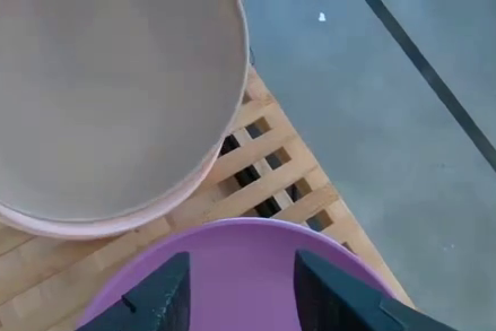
Q: From the fingertips, how far forward (along the gripper axis) is the pale pink plate located at (x=92, y=229) (m)? Just the number.
A: 0.098
Q: Tell me whether the pale pink plate located at (x=92, y=229) is left or right of the end effector.
A: left
